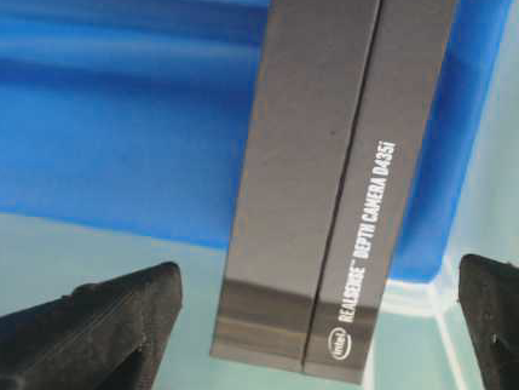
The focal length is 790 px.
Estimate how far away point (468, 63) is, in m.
0.314
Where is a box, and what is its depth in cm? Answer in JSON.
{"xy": [333, 152], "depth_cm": 23.5}
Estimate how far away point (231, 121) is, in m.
0.321
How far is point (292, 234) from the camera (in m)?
0.245
